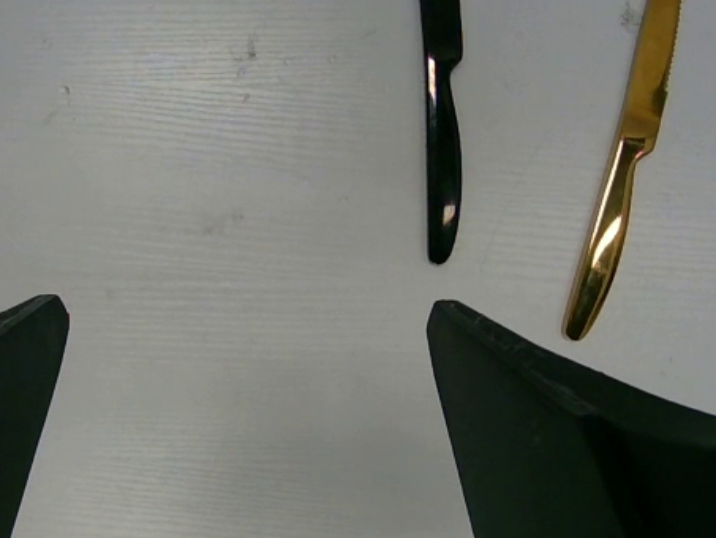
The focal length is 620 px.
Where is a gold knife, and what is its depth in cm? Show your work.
Position in the image: (629, 152)
Opposite edges: (619, 126), (657, 136)
Size in the image = sqrt((657 - 619)^2 + (136 - 126)^2) = 39 px
Actual size ≈ 2.0 cm
Depth = focal length * actual size / size in the image = 620 * 2.0 / 39 = 31.8 cm
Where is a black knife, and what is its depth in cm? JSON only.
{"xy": [441, 89], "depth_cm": 30.7}
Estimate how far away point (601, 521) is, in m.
0.073
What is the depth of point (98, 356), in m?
0.316
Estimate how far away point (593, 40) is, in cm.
30.7
